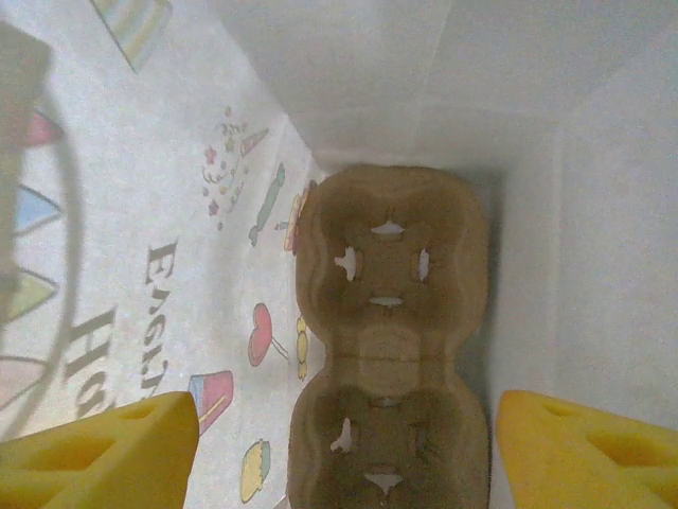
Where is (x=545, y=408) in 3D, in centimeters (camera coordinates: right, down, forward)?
(3.9, 2.9, 7.8)

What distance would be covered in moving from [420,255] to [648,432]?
0.614 ft

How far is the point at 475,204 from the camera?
231 mm

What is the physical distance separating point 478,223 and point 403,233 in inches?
1.85

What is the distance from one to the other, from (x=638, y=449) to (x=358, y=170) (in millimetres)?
187

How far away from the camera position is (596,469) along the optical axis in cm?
5.9

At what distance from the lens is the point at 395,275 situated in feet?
0.842

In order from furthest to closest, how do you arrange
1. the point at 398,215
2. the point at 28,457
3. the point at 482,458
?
the point at 398,215 > the point at 482,458 > the point at 28,457

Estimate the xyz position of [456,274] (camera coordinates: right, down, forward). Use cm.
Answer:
(6.3, 0.8, 22.8)

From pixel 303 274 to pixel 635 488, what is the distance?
0.585ft

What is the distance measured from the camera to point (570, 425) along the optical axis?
7.2 centimetres

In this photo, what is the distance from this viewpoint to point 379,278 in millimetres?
257

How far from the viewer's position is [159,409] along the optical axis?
8.1cm

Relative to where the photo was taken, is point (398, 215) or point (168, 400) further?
point (398, 215)

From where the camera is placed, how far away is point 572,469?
0.065m

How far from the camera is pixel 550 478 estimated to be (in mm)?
72

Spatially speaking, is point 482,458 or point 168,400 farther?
point 482,458

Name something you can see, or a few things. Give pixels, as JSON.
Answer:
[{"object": "white paper bag", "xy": [445, 74]}]
